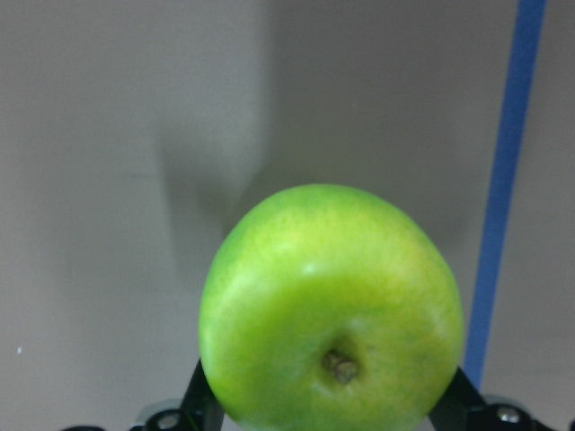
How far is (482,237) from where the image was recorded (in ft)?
0.583

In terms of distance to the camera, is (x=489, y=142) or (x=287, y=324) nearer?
(x=287, y=324)

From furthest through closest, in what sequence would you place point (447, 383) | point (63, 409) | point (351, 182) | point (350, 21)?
point (63, 409) > point (351, 182) > point (350, 21) > point (447, 383)

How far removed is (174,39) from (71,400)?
0.579 feet

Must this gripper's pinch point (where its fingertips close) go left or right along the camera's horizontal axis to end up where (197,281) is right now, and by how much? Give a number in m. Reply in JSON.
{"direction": "left", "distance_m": 0.053}

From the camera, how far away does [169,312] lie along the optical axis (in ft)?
0.615

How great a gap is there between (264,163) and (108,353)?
0.117m

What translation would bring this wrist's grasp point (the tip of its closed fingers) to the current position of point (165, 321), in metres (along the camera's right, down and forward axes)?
(-0.069, -0.010, 0.029)

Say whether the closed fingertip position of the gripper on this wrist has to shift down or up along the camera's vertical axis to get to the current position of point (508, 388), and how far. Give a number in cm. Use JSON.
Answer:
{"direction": "down", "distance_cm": 2.8}

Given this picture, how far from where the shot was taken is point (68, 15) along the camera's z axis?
14.5cm

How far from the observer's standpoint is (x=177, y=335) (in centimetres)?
19.2

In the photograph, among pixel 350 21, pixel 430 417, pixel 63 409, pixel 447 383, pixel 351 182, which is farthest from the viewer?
pixel 63 409

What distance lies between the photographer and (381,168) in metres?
0.166

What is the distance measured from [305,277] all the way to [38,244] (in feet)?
0.411

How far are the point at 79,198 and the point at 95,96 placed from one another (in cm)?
4.2

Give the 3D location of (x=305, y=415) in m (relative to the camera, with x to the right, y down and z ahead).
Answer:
(0.004, 0.061, 0.127)

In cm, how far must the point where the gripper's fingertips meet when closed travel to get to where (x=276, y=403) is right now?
4.0

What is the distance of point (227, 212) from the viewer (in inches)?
6.75

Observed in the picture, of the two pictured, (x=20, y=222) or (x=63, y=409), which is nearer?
(x=20, y=222)

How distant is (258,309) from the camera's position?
11.7 cm

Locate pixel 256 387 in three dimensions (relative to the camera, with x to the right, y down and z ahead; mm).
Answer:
(-10, 51, 123)

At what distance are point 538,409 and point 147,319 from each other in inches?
7.89

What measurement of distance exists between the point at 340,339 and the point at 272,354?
0.020 meters

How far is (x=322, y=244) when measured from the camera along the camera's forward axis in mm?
117

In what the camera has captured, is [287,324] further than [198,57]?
No

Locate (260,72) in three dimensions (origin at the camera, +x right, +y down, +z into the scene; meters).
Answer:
(-0.012, -0.052, 0.153)

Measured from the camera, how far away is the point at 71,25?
5.73 inches
